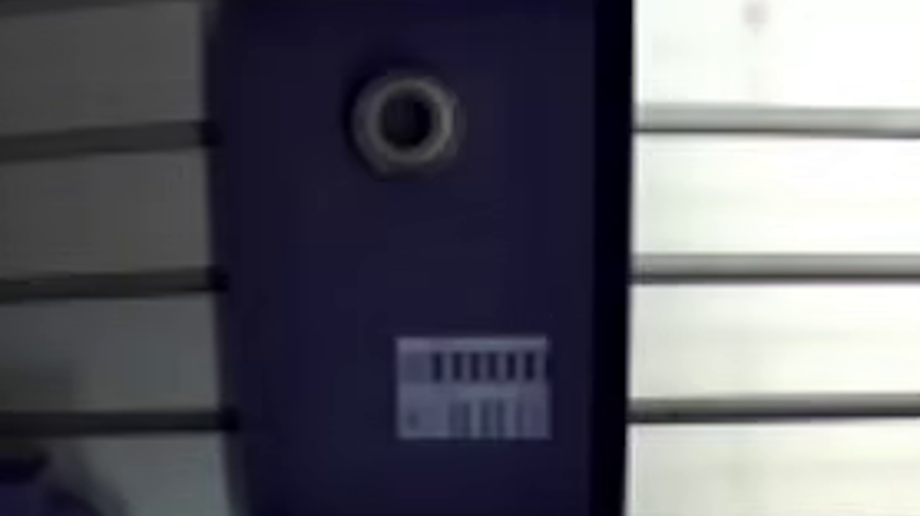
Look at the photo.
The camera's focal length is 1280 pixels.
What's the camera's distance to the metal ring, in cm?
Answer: 38.8 centimeters
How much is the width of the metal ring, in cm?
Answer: 3.4 centimeters
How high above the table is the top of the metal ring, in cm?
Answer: 1.9 centimeters
